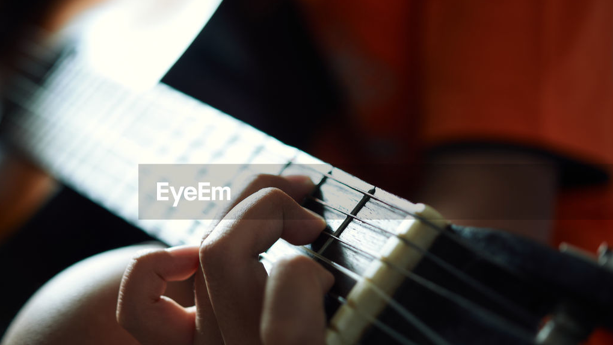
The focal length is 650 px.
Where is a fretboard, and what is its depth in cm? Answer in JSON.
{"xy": [171, 134], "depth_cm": 27.5}
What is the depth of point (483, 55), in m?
0.30
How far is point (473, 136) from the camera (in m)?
0.30
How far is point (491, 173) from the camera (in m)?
0.29
